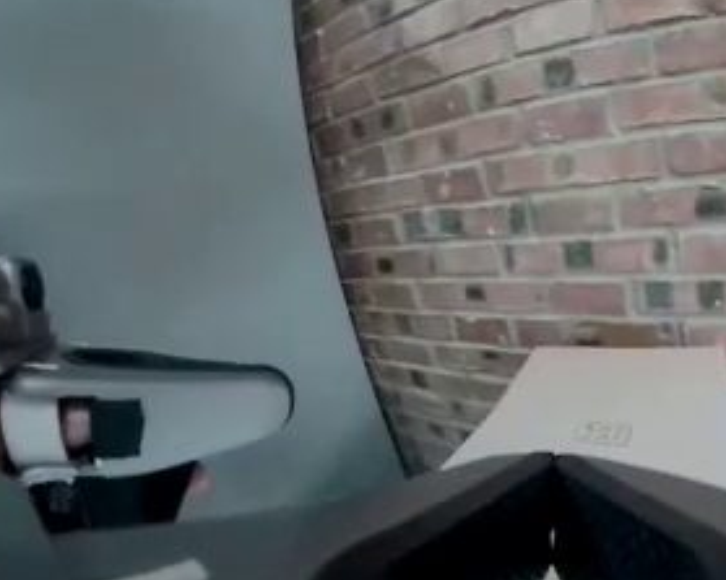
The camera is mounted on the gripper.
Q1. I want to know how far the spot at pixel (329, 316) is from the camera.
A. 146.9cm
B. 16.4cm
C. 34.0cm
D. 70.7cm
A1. D.

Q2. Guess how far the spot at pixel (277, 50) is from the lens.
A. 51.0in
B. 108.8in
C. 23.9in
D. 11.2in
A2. C.

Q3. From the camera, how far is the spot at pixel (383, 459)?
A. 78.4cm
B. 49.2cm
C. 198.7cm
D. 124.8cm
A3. A.

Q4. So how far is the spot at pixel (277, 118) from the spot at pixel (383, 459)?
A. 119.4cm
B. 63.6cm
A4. B.

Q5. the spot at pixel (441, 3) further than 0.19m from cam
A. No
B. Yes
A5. B.

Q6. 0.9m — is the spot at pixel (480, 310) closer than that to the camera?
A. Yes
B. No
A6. A.

